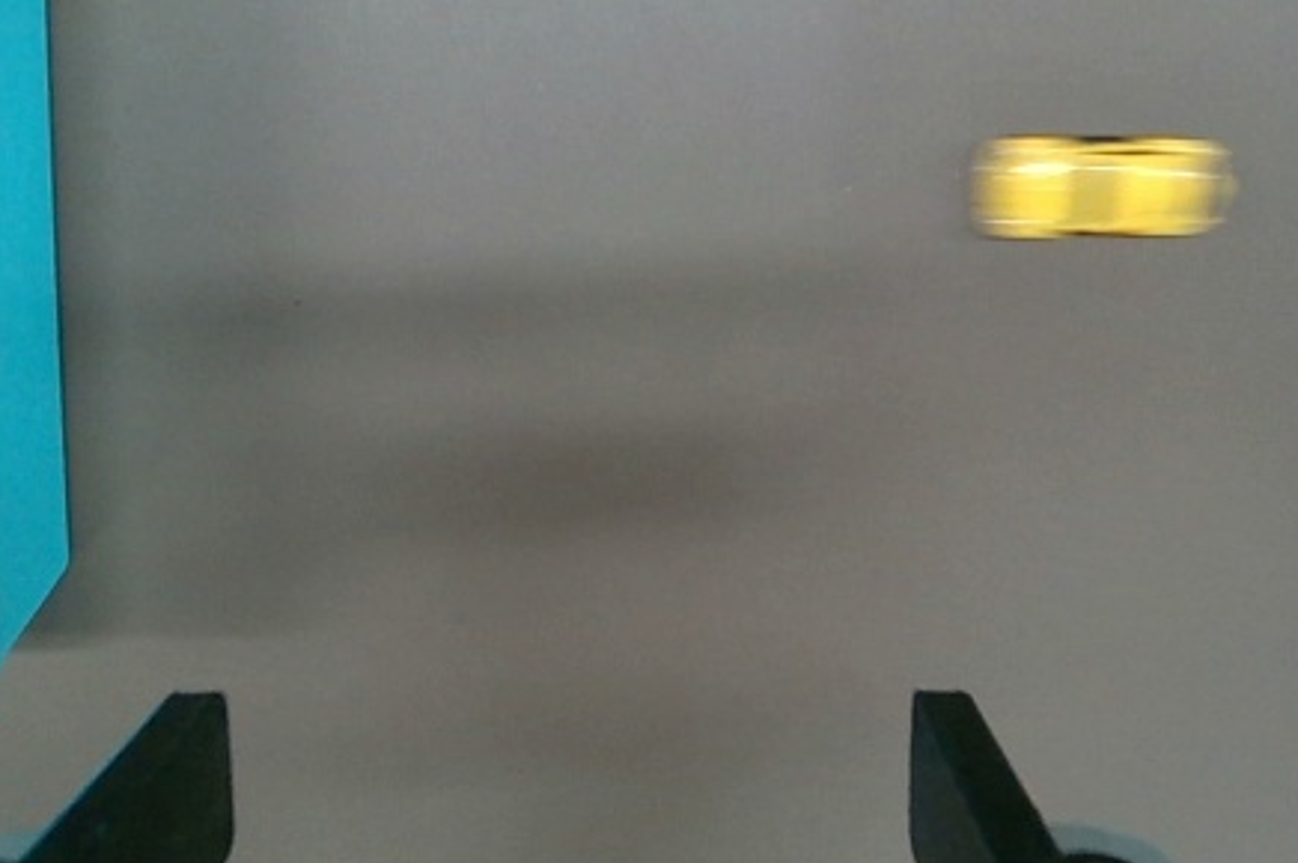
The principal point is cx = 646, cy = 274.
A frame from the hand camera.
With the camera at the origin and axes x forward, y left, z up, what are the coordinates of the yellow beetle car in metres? (0.543, -0.187, 0.042)
